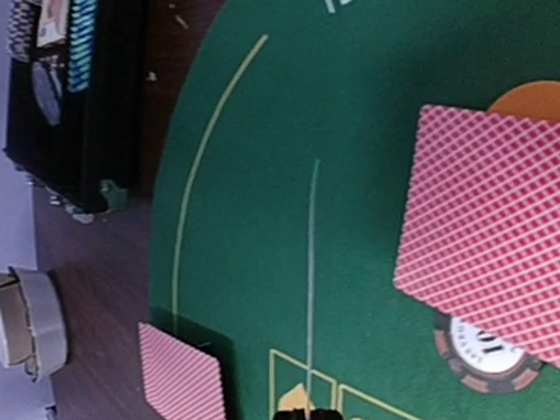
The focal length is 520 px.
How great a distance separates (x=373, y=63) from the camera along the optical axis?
6.90 inches

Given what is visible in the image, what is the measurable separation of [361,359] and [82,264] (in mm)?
345

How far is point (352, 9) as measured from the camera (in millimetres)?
179

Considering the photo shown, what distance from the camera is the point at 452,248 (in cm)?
15.0

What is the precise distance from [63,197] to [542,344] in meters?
0.32

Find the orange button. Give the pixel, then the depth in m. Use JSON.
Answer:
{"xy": [550, 99], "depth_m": 0.125}

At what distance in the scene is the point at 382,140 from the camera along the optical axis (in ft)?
0.58

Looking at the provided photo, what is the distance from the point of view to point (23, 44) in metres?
0.47

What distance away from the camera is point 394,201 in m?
0.18

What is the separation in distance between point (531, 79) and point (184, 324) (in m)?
0.24

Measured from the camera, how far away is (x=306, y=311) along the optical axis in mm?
219

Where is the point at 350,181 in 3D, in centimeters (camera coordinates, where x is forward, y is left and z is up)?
(19.1, -2.6, 1.0)

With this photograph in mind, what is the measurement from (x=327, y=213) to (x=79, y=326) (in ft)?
1.29

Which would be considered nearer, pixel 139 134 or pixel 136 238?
pixel 139 134

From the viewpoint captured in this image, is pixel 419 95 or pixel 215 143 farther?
pixel 215 143

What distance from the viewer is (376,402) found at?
7.60 inches

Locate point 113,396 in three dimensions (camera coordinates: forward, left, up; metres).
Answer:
(0.449, 0.156, -0.177)

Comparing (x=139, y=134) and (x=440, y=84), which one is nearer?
(x=440, y=84)
